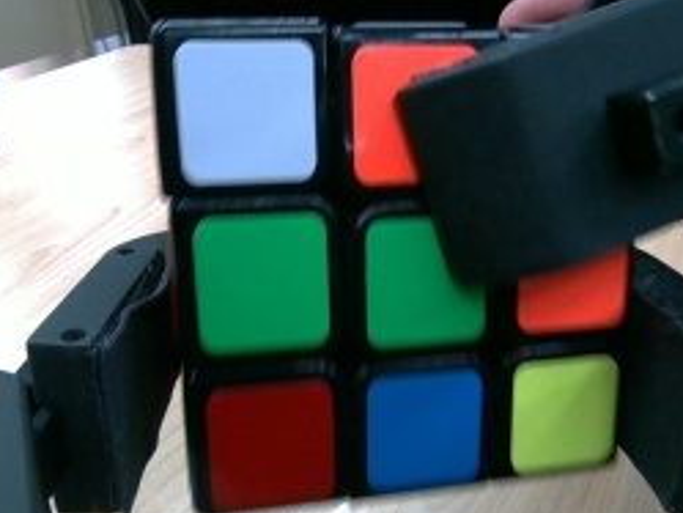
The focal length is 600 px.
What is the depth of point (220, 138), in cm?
6.7
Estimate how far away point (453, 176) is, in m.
0.062
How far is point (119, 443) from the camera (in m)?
0.073
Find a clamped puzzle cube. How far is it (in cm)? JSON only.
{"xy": [385, 379], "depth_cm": 7.5}
